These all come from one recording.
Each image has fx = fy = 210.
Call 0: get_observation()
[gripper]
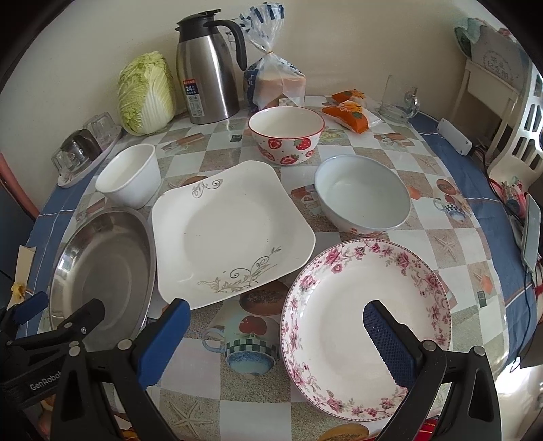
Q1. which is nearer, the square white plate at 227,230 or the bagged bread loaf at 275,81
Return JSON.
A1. {"estimate": "square white plate"}

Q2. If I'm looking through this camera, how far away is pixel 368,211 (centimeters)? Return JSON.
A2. {"estimate_cm": 24.1}

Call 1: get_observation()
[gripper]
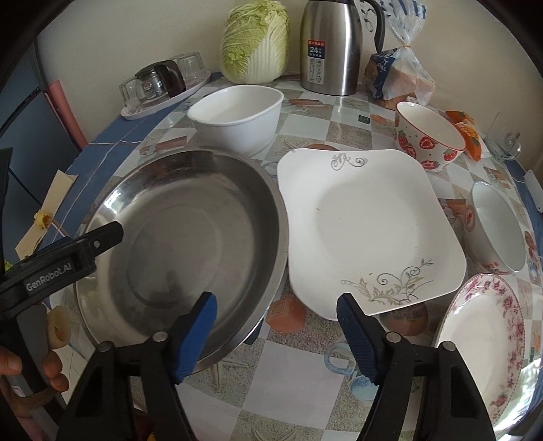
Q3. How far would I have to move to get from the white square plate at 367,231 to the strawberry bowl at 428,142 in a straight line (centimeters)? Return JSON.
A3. {"estimate_cm": 14.2}

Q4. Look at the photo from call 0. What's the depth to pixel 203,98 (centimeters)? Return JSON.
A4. {"estimate_cm": 35.1}

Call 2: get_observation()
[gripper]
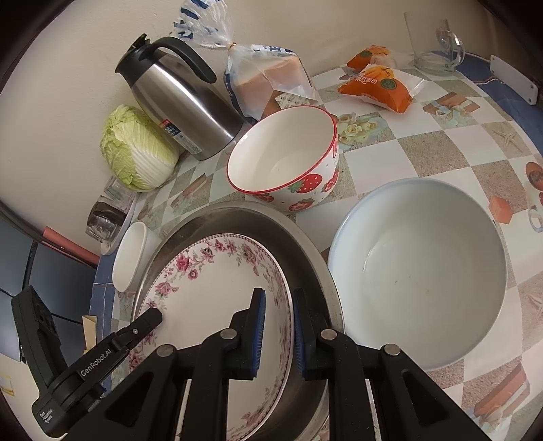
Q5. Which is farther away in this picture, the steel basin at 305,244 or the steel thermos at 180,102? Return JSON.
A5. {"estimate": "steel thermos"}

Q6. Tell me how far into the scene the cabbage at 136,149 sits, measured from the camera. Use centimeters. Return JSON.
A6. {"estimate_cm": 31.4}

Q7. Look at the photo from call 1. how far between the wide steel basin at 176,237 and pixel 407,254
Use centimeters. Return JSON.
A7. {"estimate_cm": 22.1}

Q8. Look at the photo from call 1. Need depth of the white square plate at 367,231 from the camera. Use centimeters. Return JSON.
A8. {"estimate_cm": 17.8}

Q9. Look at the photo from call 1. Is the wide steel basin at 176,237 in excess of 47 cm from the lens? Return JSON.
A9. {"estimate": false}

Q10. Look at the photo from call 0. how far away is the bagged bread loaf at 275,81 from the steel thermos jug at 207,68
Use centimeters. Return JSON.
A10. {"estimate_cm": 14.5}

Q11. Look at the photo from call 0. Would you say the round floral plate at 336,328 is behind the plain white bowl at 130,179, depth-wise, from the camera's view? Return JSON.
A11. {"estimate": false}

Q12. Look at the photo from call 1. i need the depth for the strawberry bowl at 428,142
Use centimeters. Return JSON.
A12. {"estimate_cm": 17.6}

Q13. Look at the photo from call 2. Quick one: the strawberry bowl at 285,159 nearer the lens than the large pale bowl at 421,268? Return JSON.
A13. {"estimate": false}

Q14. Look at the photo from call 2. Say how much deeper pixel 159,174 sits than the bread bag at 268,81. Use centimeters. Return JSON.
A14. {"estimate_cm": 15.6}

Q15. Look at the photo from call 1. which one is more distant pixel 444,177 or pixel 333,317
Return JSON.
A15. {"estimate": "pixel 444,177"}

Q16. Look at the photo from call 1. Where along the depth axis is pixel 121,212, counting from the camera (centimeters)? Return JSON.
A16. {"estimate_cm": 20.4}

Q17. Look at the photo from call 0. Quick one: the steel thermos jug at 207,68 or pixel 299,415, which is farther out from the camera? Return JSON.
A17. {"estimate": "steel thermos jug at 207,68"}

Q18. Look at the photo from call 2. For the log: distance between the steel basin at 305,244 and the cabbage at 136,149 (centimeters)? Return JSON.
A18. {"estimate_cm": 39.0}

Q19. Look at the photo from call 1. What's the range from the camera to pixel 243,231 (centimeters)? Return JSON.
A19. {"estimate_cm": 19.0}

